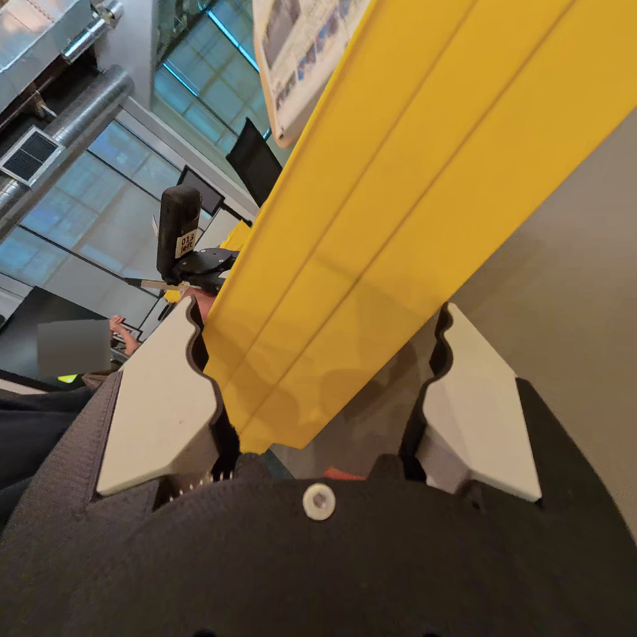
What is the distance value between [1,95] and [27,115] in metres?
1.568

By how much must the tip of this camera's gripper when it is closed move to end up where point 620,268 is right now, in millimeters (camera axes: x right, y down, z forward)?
(183, -15, 10)

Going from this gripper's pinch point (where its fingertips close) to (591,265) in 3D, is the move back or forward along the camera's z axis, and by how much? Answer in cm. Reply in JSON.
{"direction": "forward", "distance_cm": 2.2}

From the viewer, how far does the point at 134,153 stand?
181.41 inches

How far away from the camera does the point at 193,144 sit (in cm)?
485.9

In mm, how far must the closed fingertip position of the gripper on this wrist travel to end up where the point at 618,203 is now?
214

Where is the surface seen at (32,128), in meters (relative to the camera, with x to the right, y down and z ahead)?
(-3.496, -2.319, 3.269)

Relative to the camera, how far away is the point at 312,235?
110 millimetres

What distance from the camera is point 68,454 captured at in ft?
0.198

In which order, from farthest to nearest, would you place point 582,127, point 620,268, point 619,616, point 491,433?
point 620,268 > point 582,127 > point 491,433 > point 619,616

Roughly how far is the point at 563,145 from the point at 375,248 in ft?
0.233

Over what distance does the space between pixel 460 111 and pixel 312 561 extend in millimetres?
128

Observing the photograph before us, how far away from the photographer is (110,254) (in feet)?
14.746

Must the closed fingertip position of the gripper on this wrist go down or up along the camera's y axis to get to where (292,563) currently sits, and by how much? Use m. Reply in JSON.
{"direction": "down", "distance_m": 0.054}

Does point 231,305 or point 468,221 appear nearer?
point 468,221

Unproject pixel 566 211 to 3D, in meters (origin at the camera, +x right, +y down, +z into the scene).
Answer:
(0.190, -0.082, 0.205)

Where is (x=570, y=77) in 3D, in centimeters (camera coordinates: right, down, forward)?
(7.9, -7.6, 8.4)

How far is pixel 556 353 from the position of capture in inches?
6.45

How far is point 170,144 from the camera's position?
4.770 meters

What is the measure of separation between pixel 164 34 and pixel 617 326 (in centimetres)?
617.2

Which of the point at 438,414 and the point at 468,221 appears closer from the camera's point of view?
the point at 438,414

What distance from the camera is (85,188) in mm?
4288

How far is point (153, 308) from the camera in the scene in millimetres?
4779

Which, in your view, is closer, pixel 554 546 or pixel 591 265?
pixel 554 546

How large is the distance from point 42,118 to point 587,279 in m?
5.899

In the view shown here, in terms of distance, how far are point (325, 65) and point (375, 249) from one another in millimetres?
441

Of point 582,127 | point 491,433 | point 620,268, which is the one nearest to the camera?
point 491,433
